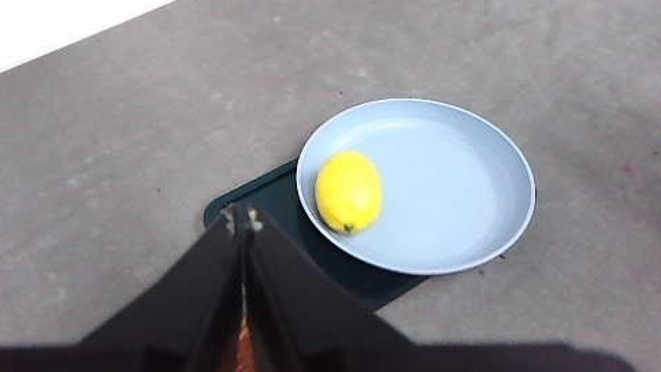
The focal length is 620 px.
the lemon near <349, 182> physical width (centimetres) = 5.6
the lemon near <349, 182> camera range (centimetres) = 52.4
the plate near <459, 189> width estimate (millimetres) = 202
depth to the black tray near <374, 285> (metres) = 0.507
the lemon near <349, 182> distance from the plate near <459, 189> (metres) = 0.118
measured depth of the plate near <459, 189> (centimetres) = 57.0
